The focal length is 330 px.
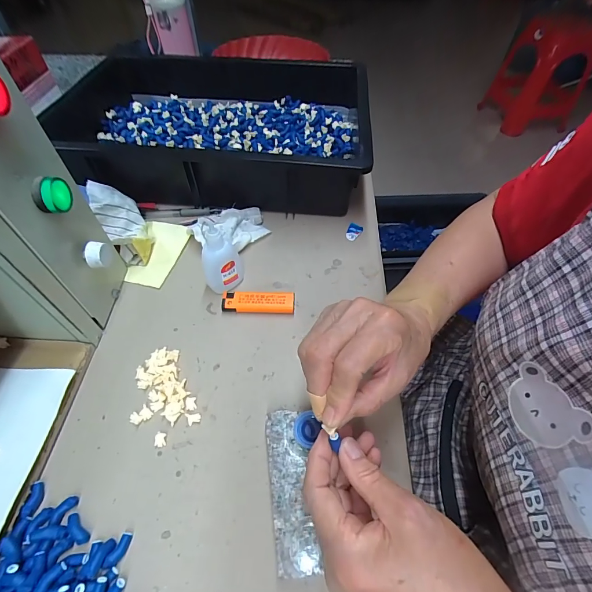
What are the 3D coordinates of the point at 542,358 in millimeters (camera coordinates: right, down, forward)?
(154, 39, 209)

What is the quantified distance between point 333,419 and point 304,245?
267mm

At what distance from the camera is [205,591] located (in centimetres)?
23.8

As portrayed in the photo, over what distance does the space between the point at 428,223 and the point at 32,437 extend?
45.07 inches

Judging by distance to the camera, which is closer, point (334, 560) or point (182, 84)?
point (334, 560)

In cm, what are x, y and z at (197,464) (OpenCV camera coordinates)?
(-8.5, 14.4, 28.7)

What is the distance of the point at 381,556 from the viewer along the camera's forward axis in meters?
0.175

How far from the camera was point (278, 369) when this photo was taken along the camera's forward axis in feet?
1.112

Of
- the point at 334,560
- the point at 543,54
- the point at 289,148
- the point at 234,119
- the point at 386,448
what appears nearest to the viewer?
the point at 334,560

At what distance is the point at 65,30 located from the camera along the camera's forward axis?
625 millimetres

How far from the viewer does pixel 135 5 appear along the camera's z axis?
565 mm

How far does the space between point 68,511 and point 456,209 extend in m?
1.222

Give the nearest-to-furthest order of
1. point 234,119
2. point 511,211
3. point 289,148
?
point 511,211, point 289,148, point 234,119

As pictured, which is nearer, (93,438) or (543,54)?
(93,438)

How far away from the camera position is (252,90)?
601 millimetres

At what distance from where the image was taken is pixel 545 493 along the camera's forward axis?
197mm

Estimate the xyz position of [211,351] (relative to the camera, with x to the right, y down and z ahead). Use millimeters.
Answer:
(-89, 58, 349)

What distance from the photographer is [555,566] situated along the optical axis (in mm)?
180

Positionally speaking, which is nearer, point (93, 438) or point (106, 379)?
point (93, 438)

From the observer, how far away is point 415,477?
348mm

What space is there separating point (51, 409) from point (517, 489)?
36.4cm

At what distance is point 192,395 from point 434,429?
0.251m

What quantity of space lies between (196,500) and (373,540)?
15.6 centimetres
